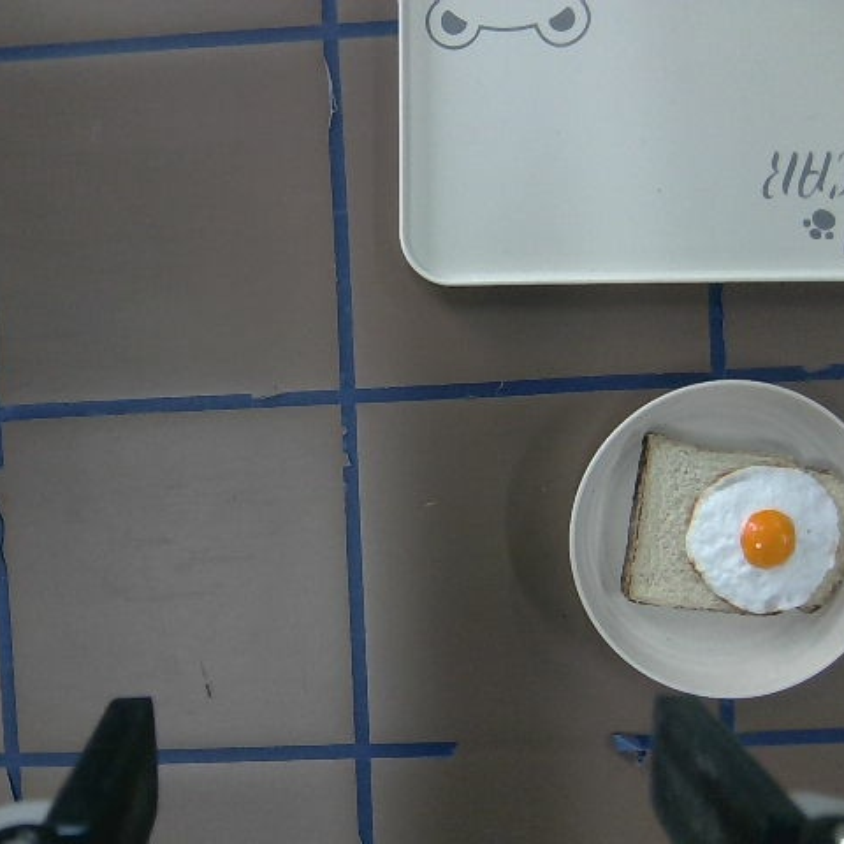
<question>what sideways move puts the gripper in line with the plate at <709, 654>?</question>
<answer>23.0 centimetres right.</answer>
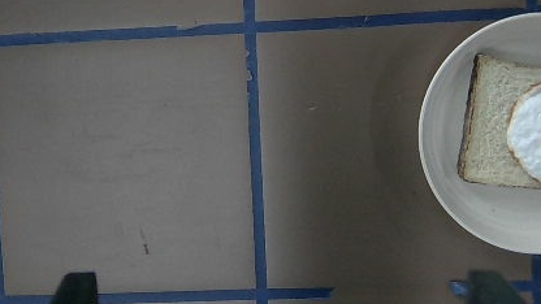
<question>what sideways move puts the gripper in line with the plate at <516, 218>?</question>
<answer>23.3 centimetres right.</answer>
